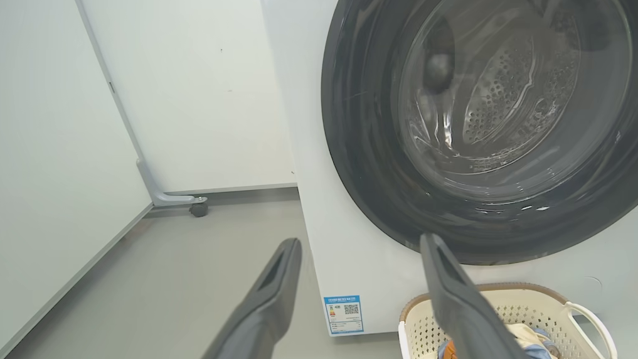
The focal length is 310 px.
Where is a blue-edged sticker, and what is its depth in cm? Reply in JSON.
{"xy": [344, 314], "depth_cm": 58.4}
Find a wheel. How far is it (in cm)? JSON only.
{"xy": [199, 209], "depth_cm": 113.6}
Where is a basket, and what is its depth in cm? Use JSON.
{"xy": [531, 305], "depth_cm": 54.3}
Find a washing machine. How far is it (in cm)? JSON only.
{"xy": [497, 90], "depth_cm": 43.4}
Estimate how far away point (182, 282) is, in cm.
83.2
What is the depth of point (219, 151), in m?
1.072
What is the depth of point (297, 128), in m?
0.411
